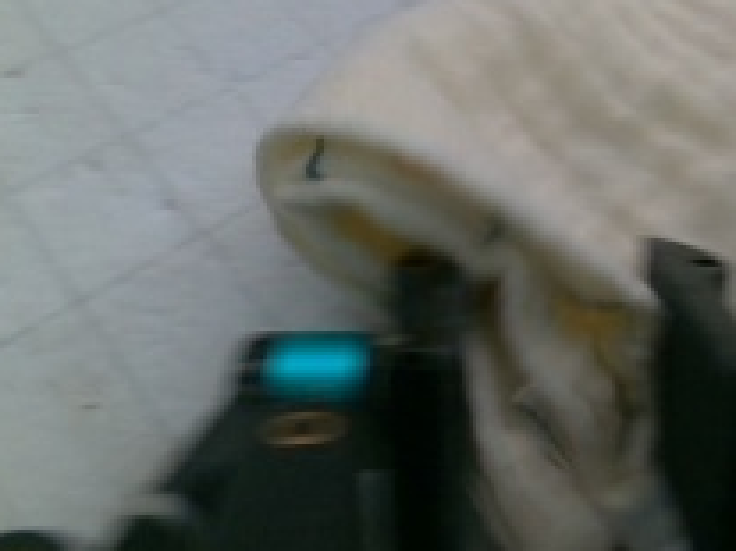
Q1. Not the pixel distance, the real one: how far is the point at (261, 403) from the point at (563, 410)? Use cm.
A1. 3.1 cm

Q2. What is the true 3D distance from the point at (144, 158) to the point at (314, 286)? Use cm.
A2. 3.8 cm

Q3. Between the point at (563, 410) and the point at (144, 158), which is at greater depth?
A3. the point at (144, 158)

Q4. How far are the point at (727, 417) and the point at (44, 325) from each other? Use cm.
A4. 9.2 cm

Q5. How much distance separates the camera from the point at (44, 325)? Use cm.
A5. 11.6 cm

